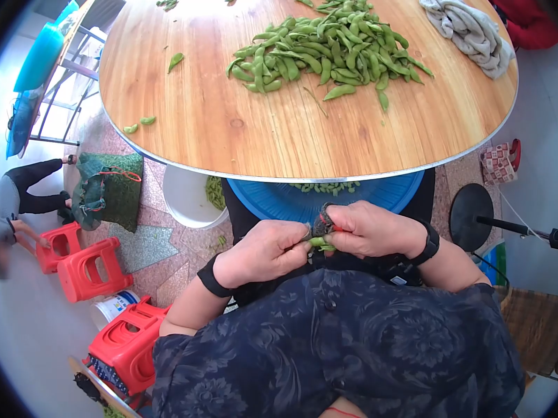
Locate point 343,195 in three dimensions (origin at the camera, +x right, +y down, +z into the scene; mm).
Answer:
(155, -33, 499)

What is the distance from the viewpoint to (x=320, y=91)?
242mm

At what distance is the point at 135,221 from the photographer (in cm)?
120.2

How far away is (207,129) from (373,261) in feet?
1.012

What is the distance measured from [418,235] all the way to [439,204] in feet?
3.023

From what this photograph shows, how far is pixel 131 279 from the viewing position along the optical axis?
126.7 cm

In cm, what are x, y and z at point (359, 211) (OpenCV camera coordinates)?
(9.2, 0.3, 23.5)

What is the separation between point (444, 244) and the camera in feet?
0.759

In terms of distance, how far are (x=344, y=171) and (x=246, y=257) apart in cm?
15.6

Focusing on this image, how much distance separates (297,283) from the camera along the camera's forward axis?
0.784 feet

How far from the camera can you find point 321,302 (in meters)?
0.201

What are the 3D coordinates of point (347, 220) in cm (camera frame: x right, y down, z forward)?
(7.9, 1.3, 24.0)

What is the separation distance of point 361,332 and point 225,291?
0.181 meters

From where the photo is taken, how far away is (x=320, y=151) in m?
0.250

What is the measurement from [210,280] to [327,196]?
0.346 metres

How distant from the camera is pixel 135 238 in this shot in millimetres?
1216

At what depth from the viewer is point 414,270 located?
0.831 feet

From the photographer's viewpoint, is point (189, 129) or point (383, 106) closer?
point (383, 106)

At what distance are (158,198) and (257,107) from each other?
114.4 centimetres

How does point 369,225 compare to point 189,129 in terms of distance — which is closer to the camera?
point 369,225
